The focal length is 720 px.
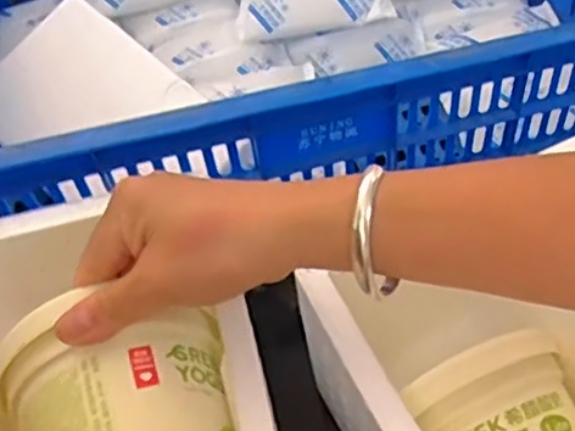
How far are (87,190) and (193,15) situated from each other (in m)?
0.30

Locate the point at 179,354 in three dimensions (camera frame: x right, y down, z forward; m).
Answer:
(-0.053, 0.070, 0.380)

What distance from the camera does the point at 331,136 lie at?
0.52 meters

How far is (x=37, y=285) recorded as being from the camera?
0.53 m

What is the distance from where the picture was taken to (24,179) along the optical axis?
18.81 inches

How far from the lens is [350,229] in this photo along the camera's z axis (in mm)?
332

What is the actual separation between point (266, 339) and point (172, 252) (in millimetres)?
216

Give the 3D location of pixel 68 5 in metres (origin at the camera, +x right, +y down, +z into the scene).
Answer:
(-0.193, -0.189, 0.671)

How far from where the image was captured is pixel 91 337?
0.36 m

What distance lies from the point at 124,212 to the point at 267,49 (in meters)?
0.39

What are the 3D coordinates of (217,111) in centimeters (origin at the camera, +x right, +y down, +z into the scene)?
(-4.4, -6.8, 47.4)

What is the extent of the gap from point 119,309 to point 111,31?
14.68 inches

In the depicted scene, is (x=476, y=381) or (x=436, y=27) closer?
(x=476, y=381)

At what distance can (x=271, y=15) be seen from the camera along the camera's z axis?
26.96 inches

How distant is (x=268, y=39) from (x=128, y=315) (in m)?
0.41

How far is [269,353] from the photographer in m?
0.53

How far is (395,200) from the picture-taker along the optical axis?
319 mm

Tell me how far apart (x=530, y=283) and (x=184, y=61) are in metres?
0.47

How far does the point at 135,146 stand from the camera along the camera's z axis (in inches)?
18.86
